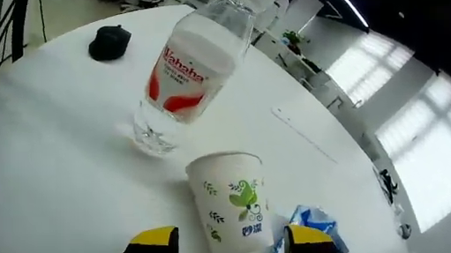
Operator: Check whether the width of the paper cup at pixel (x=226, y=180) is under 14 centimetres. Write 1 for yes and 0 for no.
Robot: 1
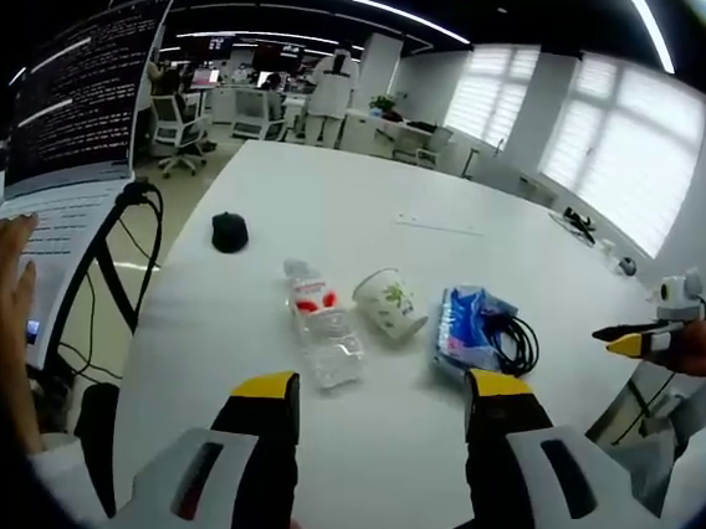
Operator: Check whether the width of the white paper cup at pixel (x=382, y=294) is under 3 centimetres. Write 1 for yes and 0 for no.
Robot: 0
